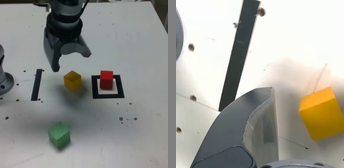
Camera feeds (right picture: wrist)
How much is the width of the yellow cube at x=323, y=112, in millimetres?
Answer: Somewhere near 39 millimetres.
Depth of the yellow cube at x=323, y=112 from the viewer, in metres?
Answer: The yellow cube at x=323, y=112 sits about 0.185 metres away.
